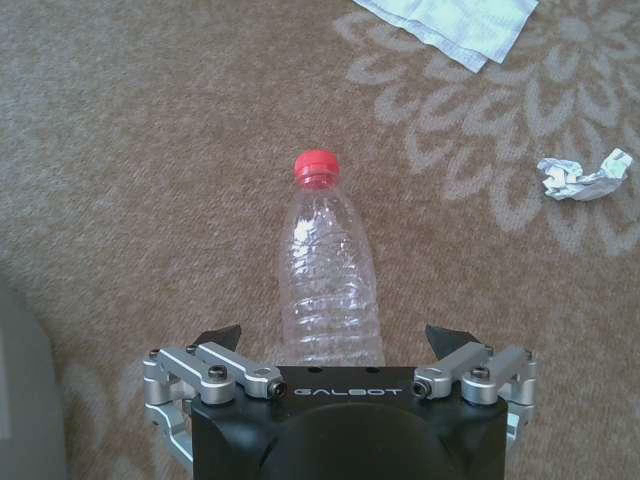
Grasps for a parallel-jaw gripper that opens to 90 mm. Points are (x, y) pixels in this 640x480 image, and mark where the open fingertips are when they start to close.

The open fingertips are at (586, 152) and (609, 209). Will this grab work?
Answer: Yes

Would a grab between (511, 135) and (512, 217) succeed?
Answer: No

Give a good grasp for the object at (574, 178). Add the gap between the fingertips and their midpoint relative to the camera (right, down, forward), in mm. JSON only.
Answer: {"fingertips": [[544, 147], [626, 200]], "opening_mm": 75, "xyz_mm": [221, -57, 317]}

